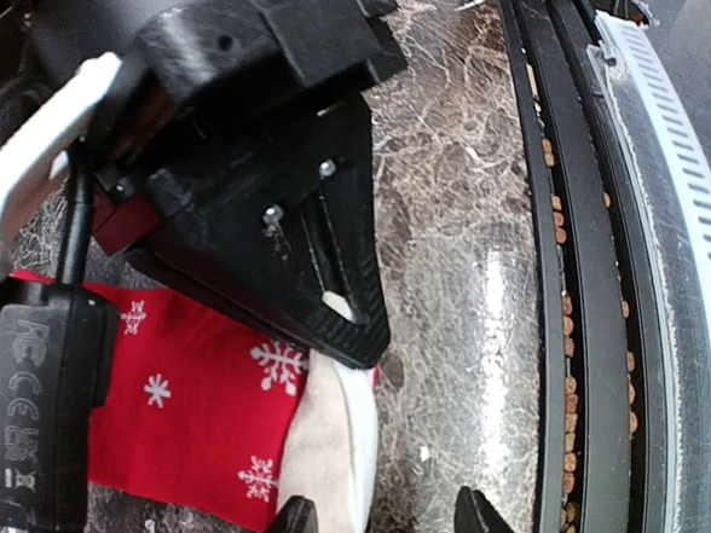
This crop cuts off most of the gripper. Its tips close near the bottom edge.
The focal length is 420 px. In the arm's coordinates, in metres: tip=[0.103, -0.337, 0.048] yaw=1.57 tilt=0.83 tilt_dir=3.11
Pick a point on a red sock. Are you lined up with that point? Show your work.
Red sock: at (189, 432)
Where the gripper would land if it went straight down: (381, 495)
Error right in the image ≈ -0.065 m
Error up in the image ≈ 0.020 m
Image right, in the arm's axes = (cos(yaw), sin(yaw)) = (cos(1.57), sin(1.57)) = (0.001, 1.000)
Image up, in the arm's axes = (-sin(yaw), cos(yaw)) = (-1.000, 0.001)
Move = error right × image right + error up × image up = -0.065 × (0.001, 1.000) + 0.020 × (-1.000, 0.001) = (-0.020, -0.065) m
Goal = tip + move = (0.103, -0.337) + (-0.020, -0.065) = (0.083, -0.402) m
Length of the move = √((-0.020)² + (-0.065)²) = 0.068 m
Lined up (within 0.02 m)? 0.068 ≥ 0.02, so no
